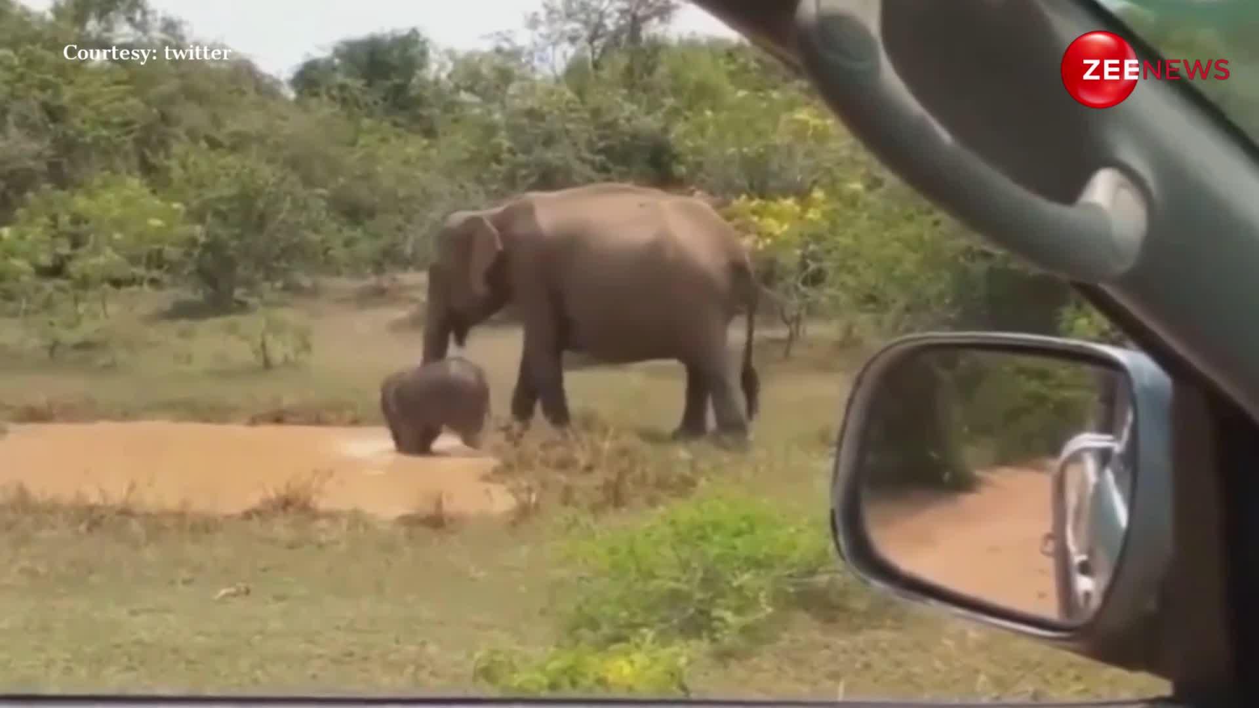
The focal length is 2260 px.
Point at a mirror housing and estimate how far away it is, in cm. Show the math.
Pixel: (1146, 509)
Edges: (846, 408), (1166, 567)
Span in pixels = sqrt((1166 - 846)^2 + (567 - 408)^2) = 357 px
Real span ≈ 21.6 cm
Depth = focal length * real span / span in pixels = 2260 * 21.6 / 357 = 136.7 cm
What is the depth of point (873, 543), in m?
1.44
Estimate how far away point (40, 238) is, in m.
2.01
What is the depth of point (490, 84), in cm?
197.4
